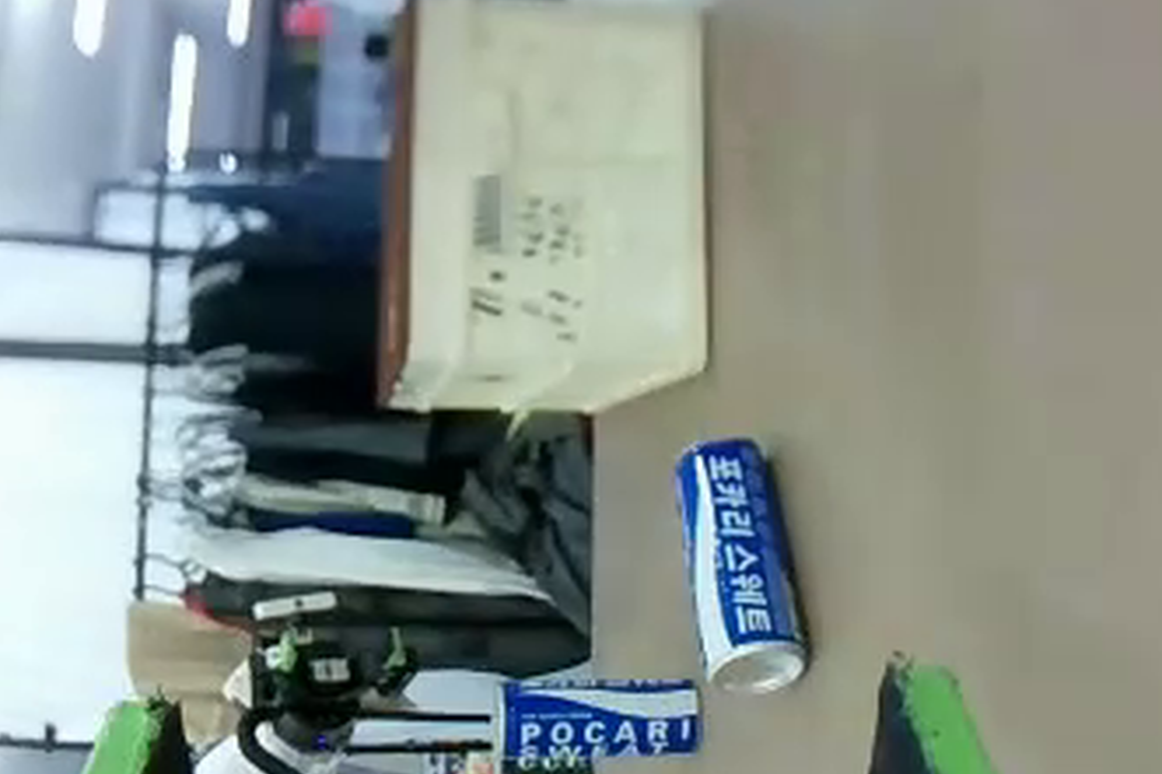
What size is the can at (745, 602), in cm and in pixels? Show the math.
True size: about 13.5 cm
Edges: (718, 444), (761, 692)
Size in the image = sqrt((761 - 718)^2 + (692 - 444)^2) = 252 px
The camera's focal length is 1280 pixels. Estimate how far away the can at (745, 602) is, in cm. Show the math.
Depth = focal length * true size / size in the image = 1280 * 13.5 / 252 = 68.6 cm
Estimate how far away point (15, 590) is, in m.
2.433
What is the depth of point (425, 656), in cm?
203.5
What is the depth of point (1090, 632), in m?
0.369
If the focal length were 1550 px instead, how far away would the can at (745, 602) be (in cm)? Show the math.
Depth = focal length * true size / size in the image = 1550 * 13.5 / 252 = 83.0 cm
